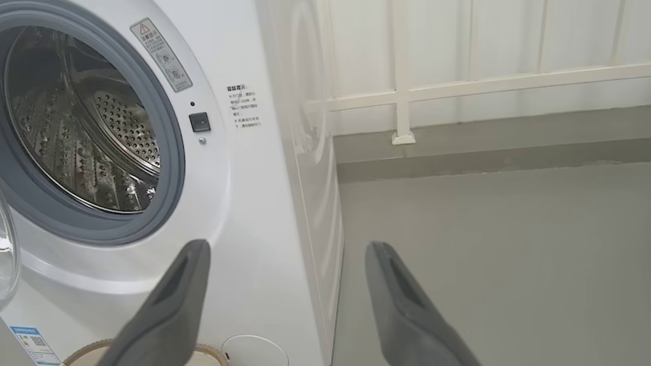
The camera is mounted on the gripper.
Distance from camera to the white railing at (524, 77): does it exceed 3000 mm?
No.
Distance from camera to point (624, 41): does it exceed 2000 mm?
No.
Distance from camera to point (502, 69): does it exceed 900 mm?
Yes.
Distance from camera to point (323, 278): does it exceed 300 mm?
Yes.
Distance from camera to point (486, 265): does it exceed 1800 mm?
No.
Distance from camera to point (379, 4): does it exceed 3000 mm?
No.
